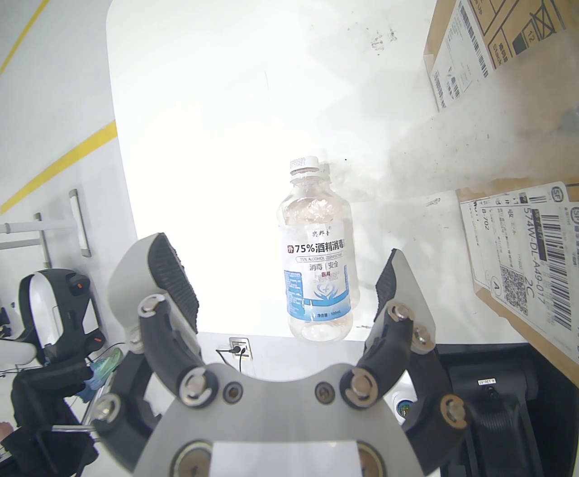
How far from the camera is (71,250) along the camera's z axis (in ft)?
4.899

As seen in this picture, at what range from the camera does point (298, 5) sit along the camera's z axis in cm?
22.0

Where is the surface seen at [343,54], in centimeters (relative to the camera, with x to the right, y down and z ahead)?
(6.3, -19.1, 21.2)

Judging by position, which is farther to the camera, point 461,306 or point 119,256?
point 119,256

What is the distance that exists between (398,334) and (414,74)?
238 mm

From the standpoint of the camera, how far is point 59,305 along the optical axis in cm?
117.2

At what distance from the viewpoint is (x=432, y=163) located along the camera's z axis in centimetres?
19.9

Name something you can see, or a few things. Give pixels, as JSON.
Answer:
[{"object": "clear bottle", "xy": [318, 267]}]

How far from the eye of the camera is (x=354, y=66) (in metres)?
0.210

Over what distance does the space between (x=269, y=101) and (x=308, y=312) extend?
9.34 inches

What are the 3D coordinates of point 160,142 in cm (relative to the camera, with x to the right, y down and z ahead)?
(-18.1, -14.8, 31.6)

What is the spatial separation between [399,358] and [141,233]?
0.401 m

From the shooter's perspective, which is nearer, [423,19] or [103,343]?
[423,19]

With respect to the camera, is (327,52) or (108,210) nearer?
(327,52)

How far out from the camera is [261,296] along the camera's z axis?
11.35 inches

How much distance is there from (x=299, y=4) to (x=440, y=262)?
0.314 meters

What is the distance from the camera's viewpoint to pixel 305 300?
0.652 feet

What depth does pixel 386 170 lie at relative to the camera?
0.214 meters
